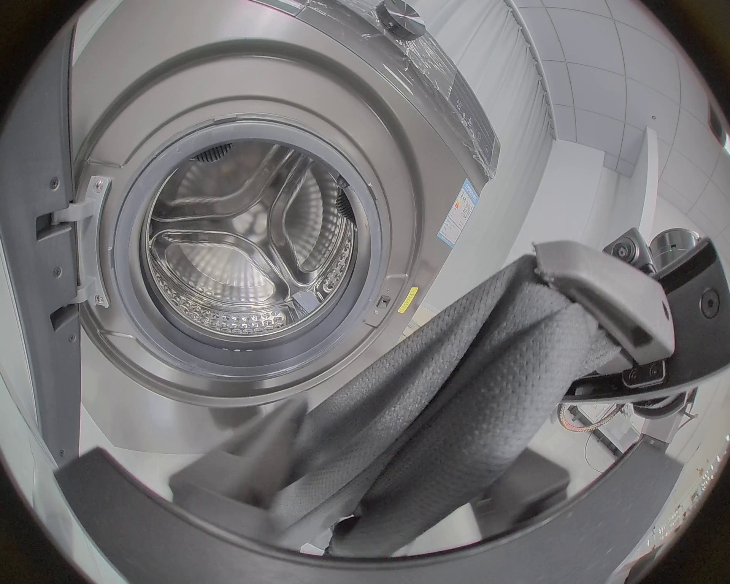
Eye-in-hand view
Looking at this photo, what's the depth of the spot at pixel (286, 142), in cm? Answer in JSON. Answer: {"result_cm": 14.3}
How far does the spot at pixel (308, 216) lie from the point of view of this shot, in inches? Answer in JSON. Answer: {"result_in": 19.1}
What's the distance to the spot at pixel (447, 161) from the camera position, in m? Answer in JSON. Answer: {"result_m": 0.235}
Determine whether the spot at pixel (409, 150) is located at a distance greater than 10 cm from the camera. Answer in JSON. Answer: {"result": true}
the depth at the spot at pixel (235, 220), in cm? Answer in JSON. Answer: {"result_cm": 38.0}
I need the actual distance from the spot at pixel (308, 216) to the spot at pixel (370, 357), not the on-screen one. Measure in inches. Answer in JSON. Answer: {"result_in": 14.9}
